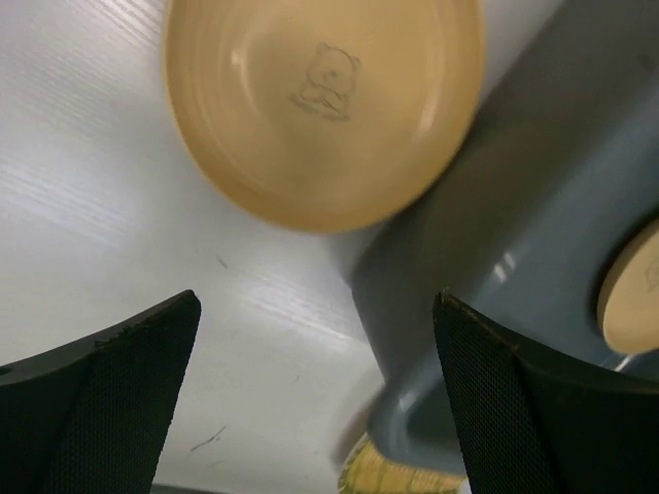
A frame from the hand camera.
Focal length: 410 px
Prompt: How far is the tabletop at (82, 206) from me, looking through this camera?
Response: 256 mm.

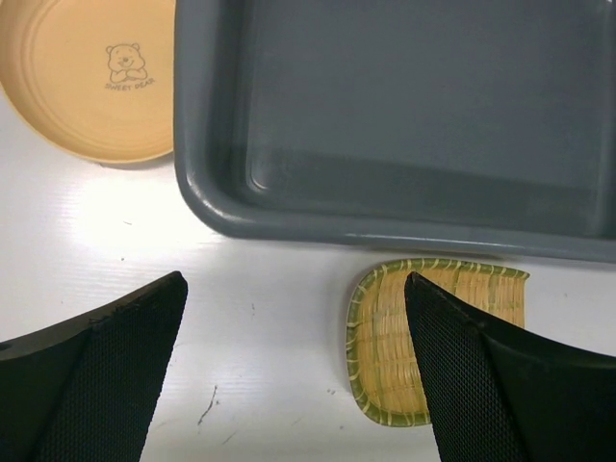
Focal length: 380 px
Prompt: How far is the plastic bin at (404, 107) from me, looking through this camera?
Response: 407 mm.

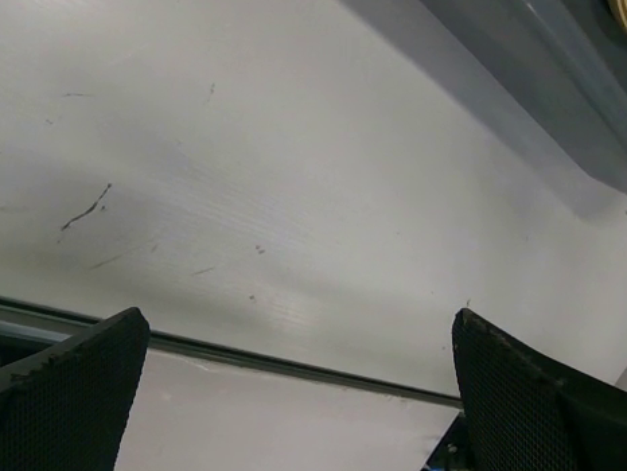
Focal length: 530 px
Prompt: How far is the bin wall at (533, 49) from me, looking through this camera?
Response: 277 mm.

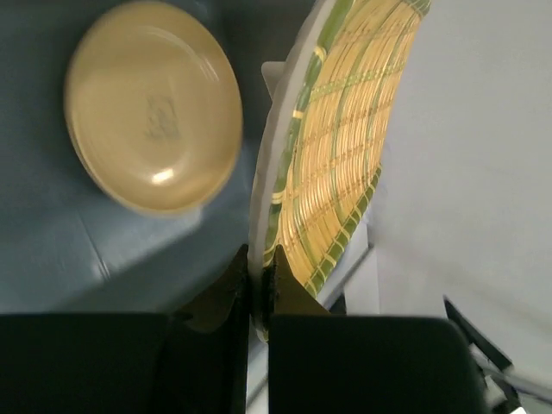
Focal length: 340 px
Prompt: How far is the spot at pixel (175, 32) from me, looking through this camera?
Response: 314 mm.

